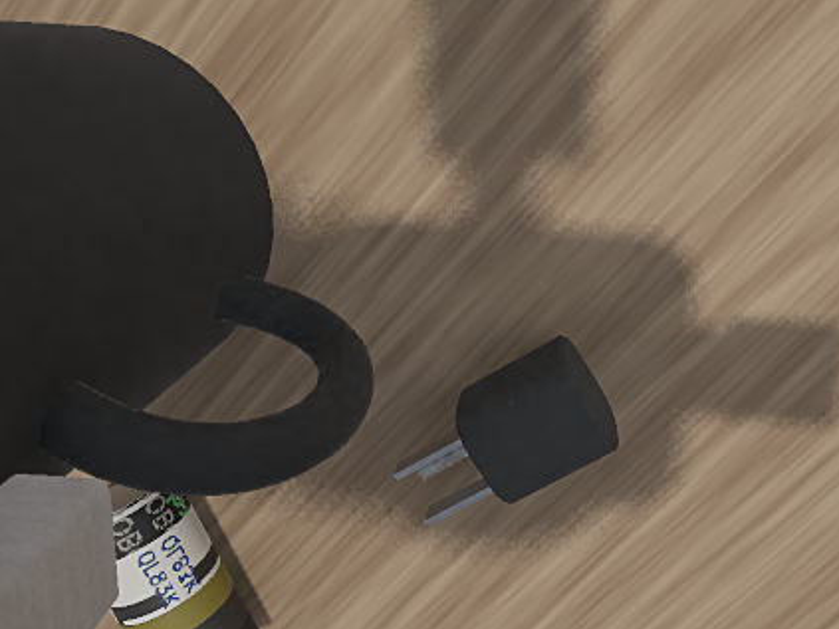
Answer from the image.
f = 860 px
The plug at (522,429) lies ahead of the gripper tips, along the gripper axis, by three inches.
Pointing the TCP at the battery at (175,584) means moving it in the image down.
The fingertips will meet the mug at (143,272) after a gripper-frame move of two inches left, one inch up and one inch forward.
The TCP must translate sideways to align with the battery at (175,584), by three inches left.
